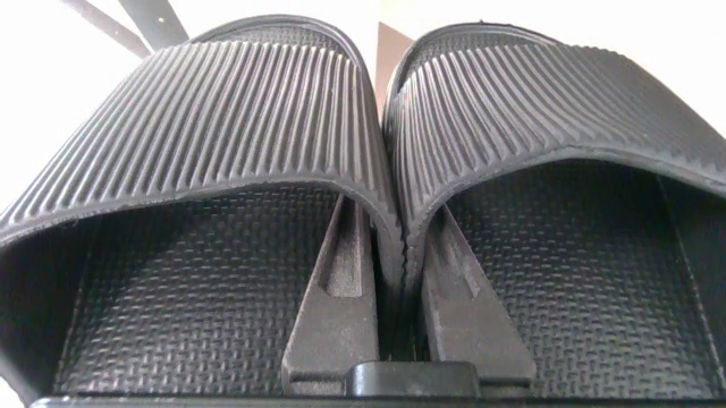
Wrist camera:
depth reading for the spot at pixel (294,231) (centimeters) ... 11
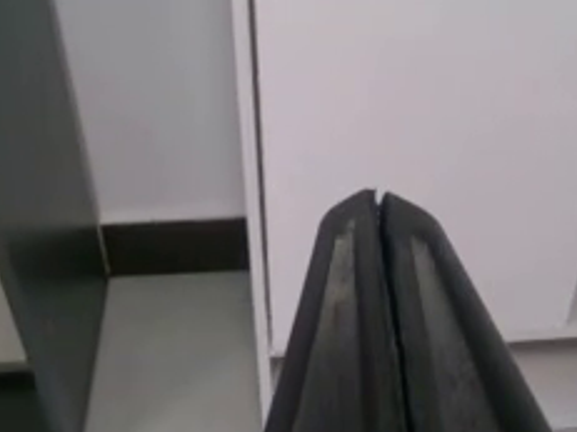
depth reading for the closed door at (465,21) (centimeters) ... 49
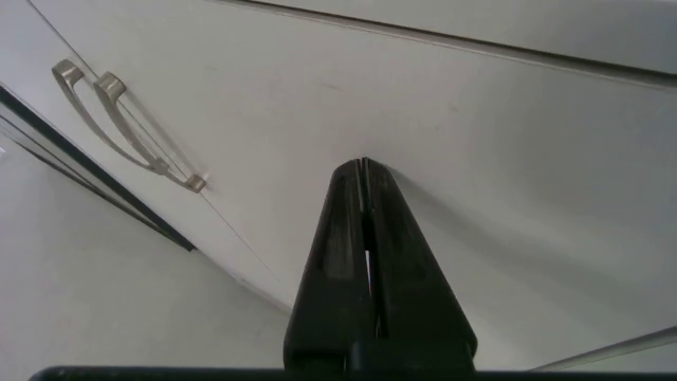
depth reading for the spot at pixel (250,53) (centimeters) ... 13
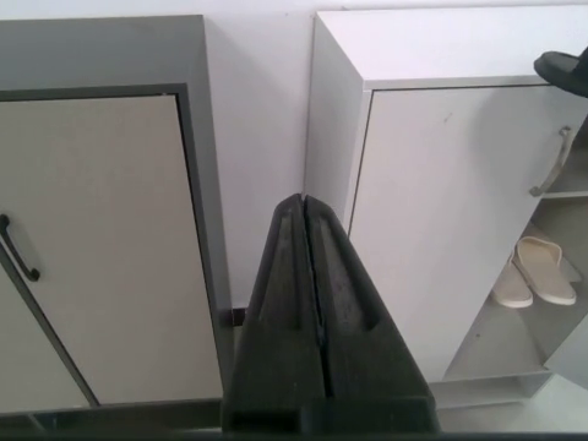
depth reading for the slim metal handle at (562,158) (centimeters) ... 46
